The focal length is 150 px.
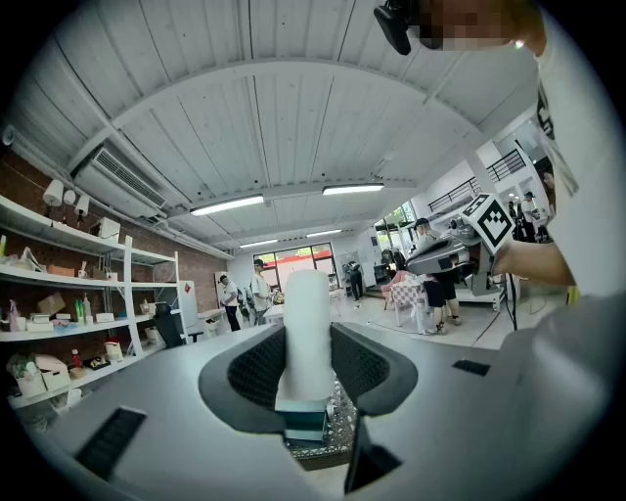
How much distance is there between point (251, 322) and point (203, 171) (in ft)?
8.620

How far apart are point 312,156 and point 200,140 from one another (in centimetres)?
148.2

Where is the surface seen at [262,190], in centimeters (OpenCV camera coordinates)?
(-82.6, -105.9, 242.4)

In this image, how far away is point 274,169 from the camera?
2065 mm

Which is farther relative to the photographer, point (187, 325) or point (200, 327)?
point (200, 327)

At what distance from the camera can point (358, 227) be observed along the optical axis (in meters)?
5.075

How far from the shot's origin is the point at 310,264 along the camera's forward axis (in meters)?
5.143

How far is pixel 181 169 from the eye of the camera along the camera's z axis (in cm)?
147.0

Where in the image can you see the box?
[301,424]

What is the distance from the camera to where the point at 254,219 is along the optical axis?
11.698 feet

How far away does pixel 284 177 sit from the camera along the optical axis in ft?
7.530

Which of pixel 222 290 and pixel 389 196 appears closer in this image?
pixel 389 196

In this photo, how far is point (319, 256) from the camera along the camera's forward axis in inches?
202.90

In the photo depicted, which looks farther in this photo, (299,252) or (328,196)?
(299,252)

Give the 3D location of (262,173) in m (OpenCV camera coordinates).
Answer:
(-0.728, -1.193, 2.081)

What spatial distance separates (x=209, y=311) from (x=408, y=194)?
6378mm

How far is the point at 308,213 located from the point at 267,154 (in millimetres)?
2249

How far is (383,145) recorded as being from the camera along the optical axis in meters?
1.832
